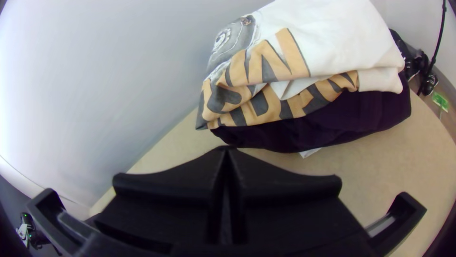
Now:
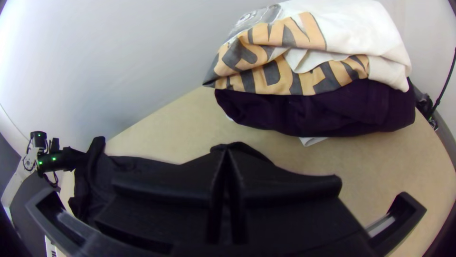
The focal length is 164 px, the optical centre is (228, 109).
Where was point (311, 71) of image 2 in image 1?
[299, 94]
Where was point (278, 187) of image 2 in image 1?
on the gripper
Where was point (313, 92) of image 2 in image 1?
[303, 113]
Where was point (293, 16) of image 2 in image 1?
[270, 39]
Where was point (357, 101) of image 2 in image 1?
[349, 113]
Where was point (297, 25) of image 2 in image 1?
[275, 53]
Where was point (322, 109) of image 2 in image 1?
[315, 127]
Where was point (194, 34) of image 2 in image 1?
[175, 55]
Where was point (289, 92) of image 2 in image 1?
[279, 118]
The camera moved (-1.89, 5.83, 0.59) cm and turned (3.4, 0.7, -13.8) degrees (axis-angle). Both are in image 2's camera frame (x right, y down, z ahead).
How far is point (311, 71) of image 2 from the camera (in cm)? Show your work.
In image 1: (299, 94)
Lens distortion: too large to triangulate
Depth ≈ 17.4 cm
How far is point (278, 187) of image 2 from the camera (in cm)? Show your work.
In image 1: it moves with the camera, so can't triangulate
Depth ≈ 3.8 cm
